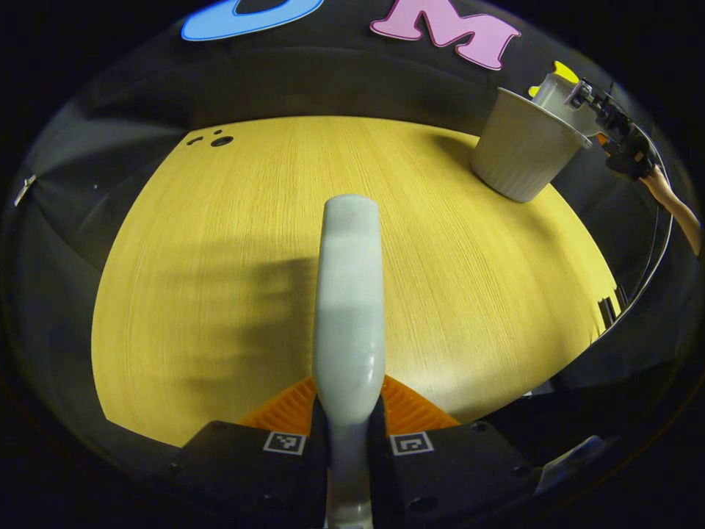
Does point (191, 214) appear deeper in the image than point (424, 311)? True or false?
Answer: True.
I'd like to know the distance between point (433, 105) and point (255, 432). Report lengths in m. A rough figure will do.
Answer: Around 0.76 metres.
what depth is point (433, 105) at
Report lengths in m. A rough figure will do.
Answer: Around 0.48 metres.
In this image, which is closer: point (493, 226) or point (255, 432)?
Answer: Point (255, 432).
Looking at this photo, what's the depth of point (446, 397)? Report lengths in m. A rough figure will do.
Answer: Around 0.19 metres.
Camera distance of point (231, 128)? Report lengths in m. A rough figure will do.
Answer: Around 0.46 metres.
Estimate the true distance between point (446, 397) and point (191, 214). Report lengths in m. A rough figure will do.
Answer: Around 0.43 metres.
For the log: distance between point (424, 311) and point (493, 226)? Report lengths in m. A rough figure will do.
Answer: Around 0.23 metres.
